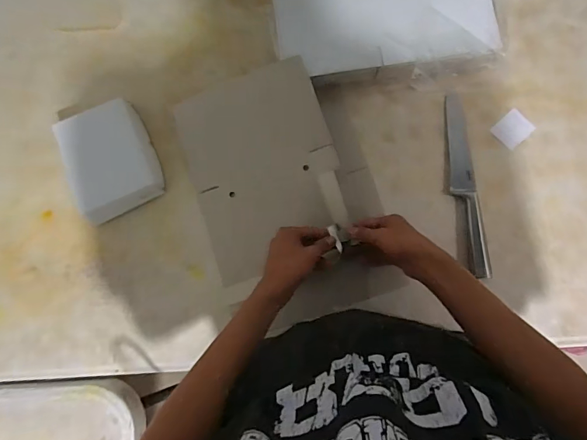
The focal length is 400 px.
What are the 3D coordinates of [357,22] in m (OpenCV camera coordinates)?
(0.106, -0.325, 0.630)

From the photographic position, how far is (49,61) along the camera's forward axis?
2.313ft

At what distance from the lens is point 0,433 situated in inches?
24.75

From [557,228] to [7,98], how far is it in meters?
0.938

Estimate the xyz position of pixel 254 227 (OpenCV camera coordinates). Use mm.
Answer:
(-62, 10, 660)

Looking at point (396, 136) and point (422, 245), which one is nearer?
point (422, 245)

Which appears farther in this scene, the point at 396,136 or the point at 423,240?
the point at 396,136

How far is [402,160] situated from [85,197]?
50.0 centimetres

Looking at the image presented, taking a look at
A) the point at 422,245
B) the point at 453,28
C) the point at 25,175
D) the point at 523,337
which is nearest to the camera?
the point at 523,337

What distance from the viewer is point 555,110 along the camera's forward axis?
0.618 metres

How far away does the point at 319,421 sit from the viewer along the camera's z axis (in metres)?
0.316

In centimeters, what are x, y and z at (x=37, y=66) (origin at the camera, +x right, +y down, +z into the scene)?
(-44.1, -26.9, 70.6)

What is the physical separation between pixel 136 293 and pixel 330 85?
44.6 centimetres

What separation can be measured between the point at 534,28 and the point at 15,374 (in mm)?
1002

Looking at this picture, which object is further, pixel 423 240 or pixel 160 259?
pixel 160 259

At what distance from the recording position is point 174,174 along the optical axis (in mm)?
672

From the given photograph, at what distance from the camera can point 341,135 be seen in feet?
2.117

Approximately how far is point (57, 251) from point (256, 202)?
327 millimetres

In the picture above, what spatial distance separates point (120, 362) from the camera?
637 mm

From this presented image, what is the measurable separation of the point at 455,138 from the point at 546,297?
0.282 m

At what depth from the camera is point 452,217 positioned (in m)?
0.632

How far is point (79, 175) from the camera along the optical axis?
0.634m

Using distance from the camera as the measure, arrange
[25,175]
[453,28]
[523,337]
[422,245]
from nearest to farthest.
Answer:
1. [523,337]
2. [422,245]
3. [453,28]
4. [25,175]
